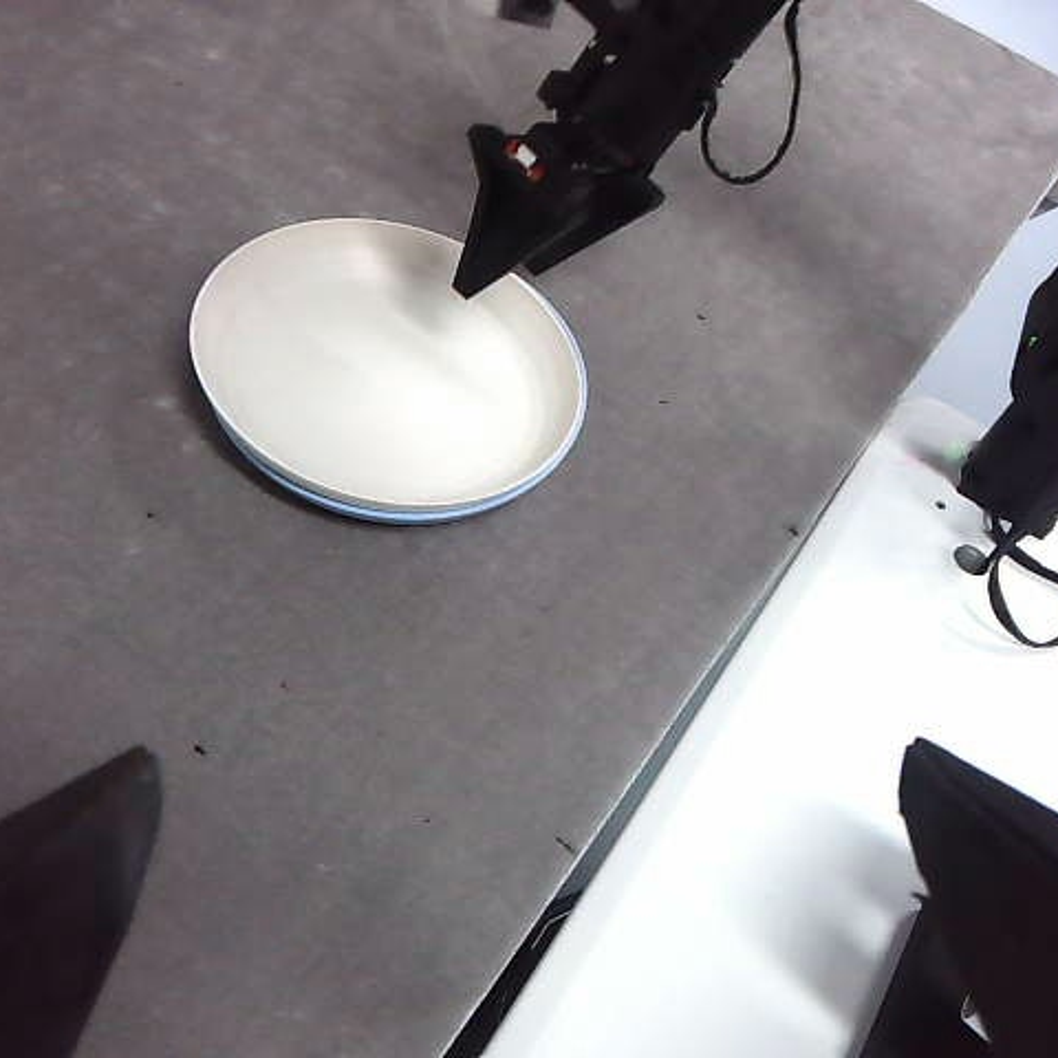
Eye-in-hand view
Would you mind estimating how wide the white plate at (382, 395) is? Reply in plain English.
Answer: My estimate is 0.205m.
